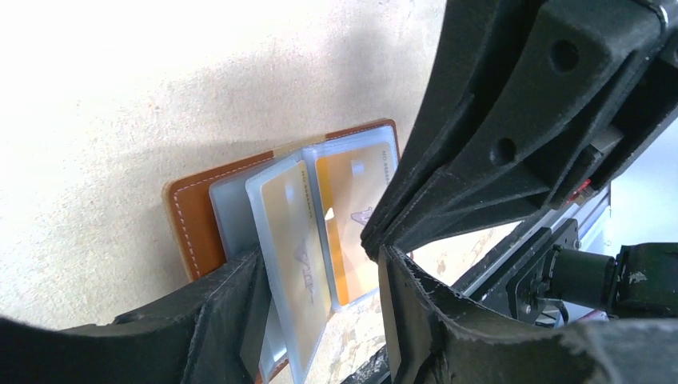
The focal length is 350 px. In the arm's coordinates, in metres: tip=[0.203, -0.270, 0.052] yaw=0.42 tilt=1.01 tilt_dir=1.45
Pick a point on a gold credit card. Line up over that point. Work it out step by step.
Gold credit card: pixel (356, 171)
Where the gripper would land: (304, 245)
Offset right in the picture ≈ 0.041 m
Offset up in the picture ≈ 0.035 m
Picture right, in the arm's axes = (cos(yaw), sin(yaw)) = (cos(0.42), sin(0.42)) = (0.913, 0.408)
Picture up, in the arm's axes = (-sin(yaw), cos(yaw)) = (-0.408, 0.913)
Move = offset right × picture right + offset up × picture up = 0.041 × (0.913, 0.408) + 0.035 × (-0.408, 0.913) = (0.023, 0.049) m
Target = tip + move = (0.203, -0.270) + (0.023, 0.049) = (0.226, -0.221) m
Length of the move = √(0.023² + 0.049²) = 0.054 m
Lined up before the move (within 0.02 m)? 0.054 ≥ 0.02, so no
